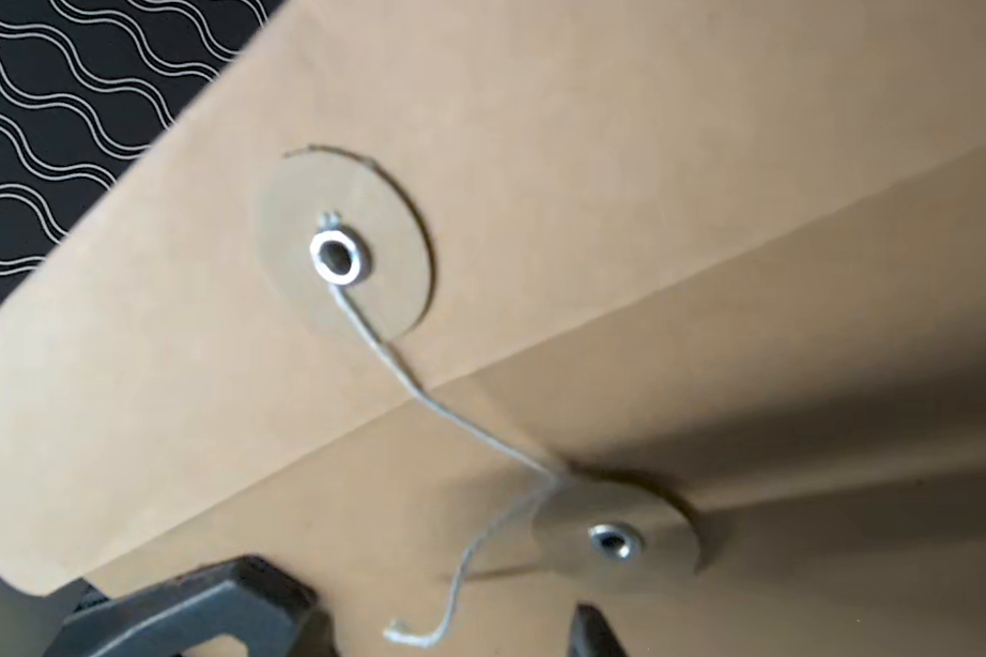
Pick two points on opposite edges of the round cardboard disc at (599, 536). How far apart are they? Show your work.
Actual size ≈ 2.2 cm
Edges: (534, 536), (696, 536)
Size in pixels = 696 − 534 = 162 px
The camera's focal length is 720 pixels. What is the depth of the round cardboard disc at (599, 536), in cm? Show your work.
Depth = focal length × actual size ÷ size in pixels = 720 × 2.2 ÷ 162 = 9.8 cm
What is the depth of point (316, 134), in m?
0.076
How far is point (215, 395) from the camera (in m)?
0.103
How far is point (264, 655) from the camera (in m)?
0.134
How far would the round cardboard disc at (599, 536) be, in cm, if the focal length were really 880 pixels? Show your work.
Depth = focal length × actual size ÷ size in pixels = 880 × 2.2 ÷ 162 = 12.0 cm
